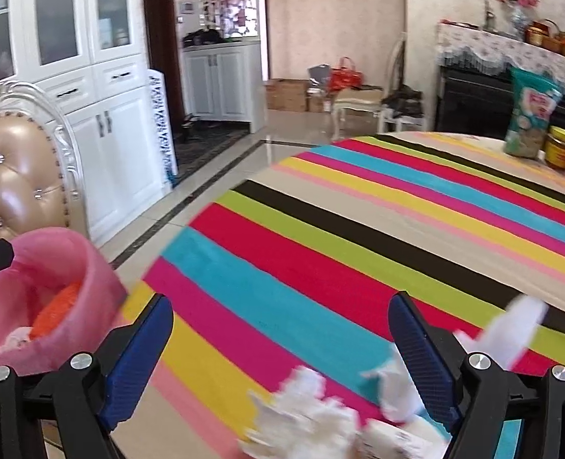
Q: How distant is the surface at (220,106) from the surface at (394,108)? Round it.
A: 6 ft
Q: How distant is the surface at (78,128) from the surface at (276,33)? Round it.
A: 11 ft
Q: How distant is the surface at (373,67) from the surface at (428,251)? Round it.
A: 13 ft
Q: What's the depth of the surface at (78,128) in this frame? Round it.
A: 4 ft
